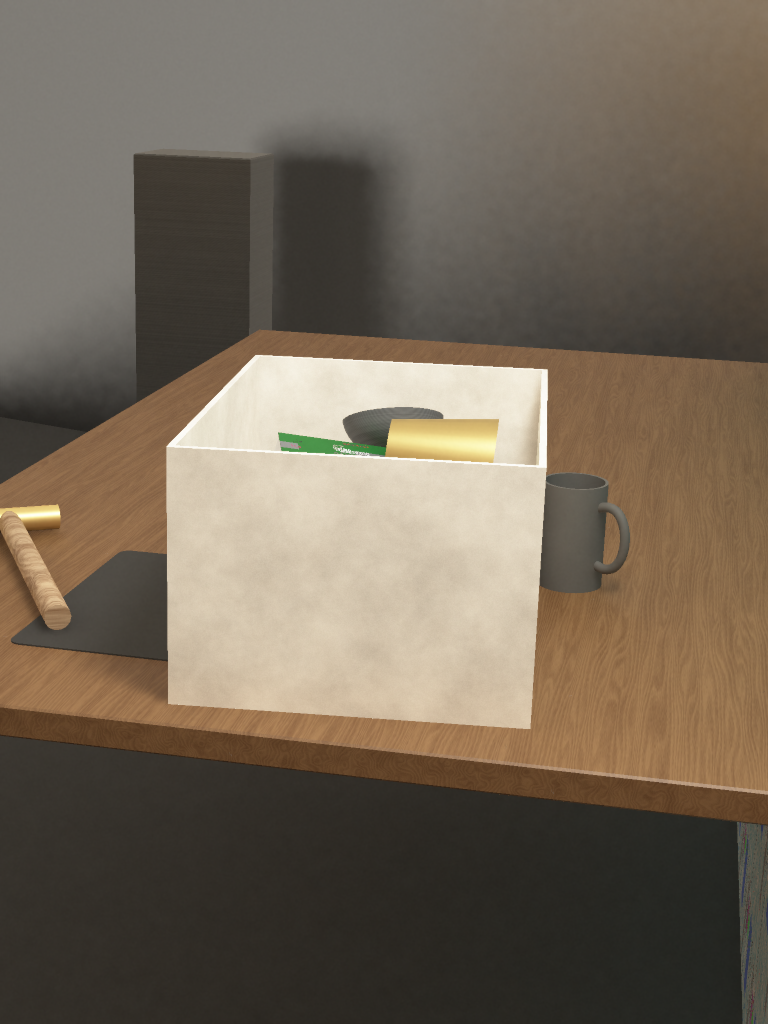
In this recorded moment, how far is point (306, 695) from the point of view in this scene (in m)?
1.31

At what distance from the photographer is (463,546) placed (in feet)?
4.14

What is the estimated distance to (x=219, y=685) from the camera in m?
1.31

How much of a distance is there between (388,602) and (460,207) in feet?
11.29

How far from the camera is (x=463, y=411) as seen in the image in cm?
163.4

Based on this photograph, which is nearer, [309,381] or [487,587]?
[487,587]

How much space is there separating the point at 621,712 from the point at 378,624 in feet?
0.73

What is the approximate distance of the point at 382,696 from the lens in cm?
130.4

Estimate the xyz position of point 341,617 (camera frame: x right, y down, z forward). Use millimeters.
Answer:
(-34, 85, 1288)

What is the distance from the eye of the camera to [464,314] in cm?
465.5

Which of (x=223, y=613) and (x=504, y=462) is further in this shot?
(x=504, y=462)

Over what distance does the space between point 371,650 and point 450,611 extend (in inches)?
2.88

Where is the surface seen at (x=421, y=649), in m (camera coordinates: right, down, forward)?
(0.030, 0.111, 1.289)

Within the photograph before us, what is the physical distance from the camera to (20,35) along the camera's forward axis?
204.19 inches

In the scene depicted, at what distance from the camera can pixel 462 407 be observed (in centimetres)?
163.3

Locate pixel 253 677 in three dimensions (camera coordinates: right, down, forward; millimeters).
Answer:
(-107, 136, 1310)

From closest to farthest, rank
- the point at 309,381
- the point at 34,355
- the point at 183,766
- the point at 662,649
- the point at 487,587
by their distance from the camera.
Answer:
1. the point at 487,587
2. the point at 662,649
3. the point at 309,381
4. the point at 183,766
5. the point at 34,355

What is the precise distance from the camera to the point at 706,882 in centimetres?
260.6

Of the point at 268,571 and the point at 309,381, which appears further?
the point at 309,381

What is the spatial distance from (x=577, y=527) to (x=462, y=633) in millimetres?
362

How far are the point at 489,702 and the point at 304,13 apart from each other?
12.337ft

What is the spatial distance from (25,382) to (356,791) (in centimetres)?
304.6

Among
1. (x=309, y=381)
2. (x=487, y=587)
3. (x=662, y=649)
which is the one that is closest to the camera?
(x=487, y=587)
